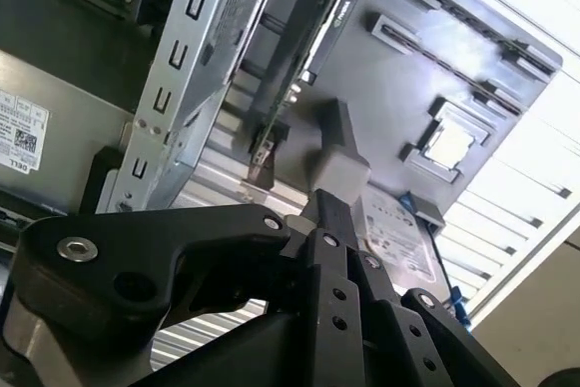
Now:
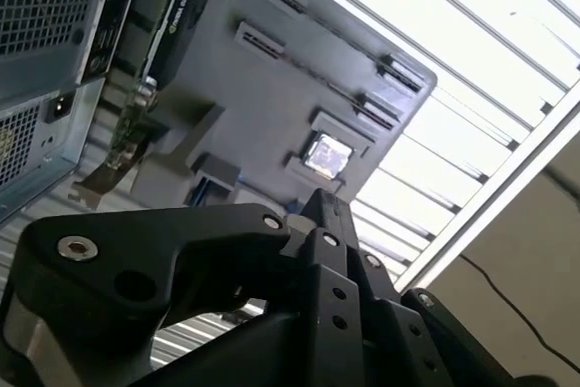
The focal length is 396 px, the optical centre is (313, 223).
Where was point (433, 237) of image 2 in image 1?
[540, 223]
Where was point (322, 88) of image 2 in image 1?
[448, 78]
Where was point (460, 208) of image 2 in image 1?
[570, 192]
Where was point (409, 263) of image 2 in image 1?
[513, 251]
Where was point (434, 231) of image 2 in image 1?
[542, 217]
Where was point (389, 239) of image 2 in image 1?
[496, 227]
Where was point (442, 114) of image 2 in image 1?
[564, 97]
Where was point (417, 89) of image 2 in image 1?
[550, 72]
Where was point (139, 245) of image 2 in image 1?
on the gripper
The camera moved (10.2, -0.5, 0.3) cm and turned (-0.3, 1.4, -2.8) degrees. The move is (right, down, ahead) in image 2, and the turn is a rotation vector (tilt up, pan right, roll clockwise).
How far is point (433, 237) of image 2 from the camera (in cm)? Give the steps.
In image 1: (540, 223)
Lens distortion: small
With the camera's turn undone = (540, 223) rotated by (0.3, -1.4, 2.8) degrees = (527, 232)
Shift in x = 527 - 433 = 94 px
Pixels from centre = 527 - 313 = 214 px
Depth = (focal length · move right - pixels from centre · move ahead) / shift = (396 · 10.2 - 214 · 0.3) / 94 = (4039.2 - 64.2) / 94 = 3975 / 94 = 42.3 cm
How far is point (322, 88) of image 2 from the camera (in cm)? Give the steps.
In image 1: (448, 78)
Lens distortion: small
With the camera's turn undone = (448, 78) rotated by (0.3, -1.4, 2.8) degrees = (444, 83)
Shift in x = 444 - 322 = 122 px
Pixels from centre = 444 - 313 = 131 px
Depth = (focal length · move right - pixels from centre · move ahead) / shift = (396 · 10.2 - 131 · 0.3) / 122 = (4039.2 - 39.3) / 122 = 3999.9 / 122 = 32.8 cm
